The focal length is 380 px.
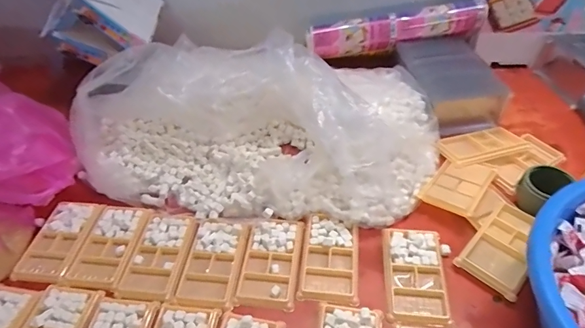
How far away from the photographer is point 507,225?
1.786 ft

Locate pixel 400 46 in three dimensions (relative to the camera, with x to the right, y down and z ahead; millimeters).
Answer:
(236, -256, 830)

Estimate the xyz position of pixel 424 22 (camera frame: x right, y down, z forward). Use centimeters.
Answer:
(27.4, -29.5, 79.2)

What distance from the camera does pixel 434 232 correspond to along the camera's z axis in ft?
1.822

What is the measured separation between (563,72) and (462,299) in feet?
1.981

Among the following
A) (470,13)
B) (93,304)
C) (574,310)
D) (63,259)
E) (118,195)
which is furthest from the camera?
(470,13)

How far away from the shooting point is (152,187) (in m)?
0.637

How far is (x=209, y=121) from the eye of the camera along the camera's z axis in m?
0.717

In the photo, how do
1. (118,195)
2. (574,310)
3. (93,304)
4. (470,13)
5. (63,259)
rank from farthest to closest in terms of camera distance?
(470,13) → (118,195) → (63,259) → (93,304) → (574,310)

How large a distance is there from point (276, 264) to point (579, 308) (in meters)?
0.352

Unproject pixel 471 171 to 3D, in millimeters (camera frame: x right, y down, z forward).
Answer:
(293, 12, 623)

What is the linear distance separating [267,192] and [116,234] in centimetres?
24.1

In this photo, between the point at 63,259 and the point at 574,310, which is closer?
the point at 574,310

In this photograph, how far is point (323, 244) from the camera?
1.803ft

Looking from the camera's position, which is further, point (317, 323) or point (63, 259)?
point (63, 259)

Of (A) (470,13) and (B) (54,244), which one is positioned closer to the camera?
(B) (54,244)

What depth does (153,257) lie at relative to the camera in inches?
21.78

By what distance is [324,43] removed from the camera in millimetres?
816

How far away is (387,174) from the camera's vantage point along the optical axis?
60.6 cm

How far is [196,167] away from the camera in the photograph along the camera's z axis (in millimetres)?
676

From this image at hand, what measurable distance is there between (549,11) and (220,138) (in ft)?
2.331

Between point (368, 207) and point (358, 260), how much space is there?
83 mm

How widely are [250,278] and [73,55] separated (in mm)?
619
